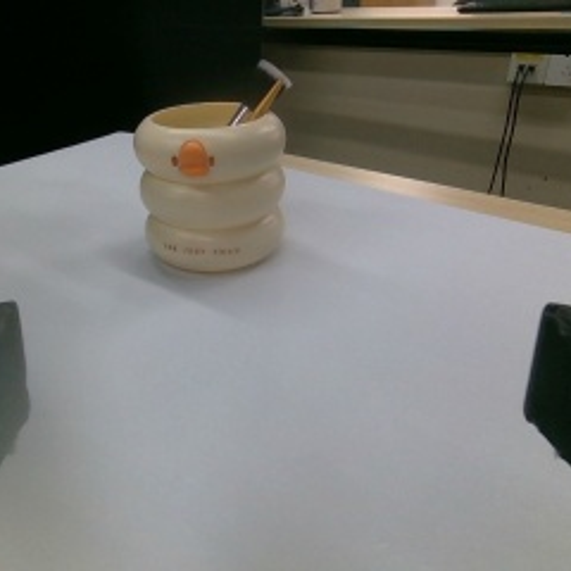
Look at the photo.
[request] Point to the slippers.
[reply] no slippers in view
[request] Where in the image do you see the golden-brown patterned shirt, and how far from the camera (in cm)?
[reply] not visible
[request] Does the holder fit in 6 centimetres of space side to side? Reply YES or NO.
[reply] NO
